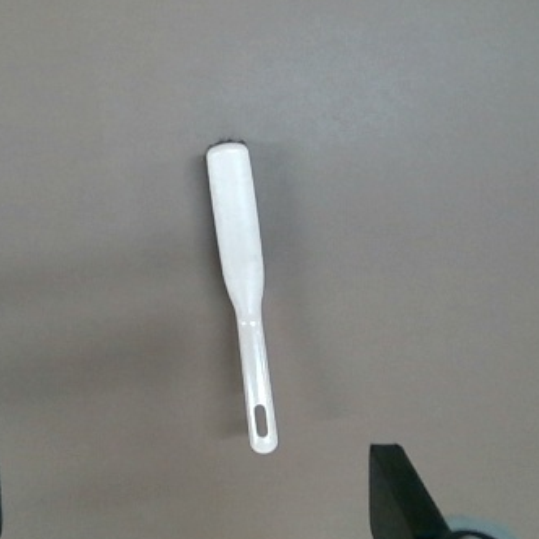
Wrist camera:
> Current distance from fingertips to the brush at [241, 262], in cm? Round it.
about 41 cm
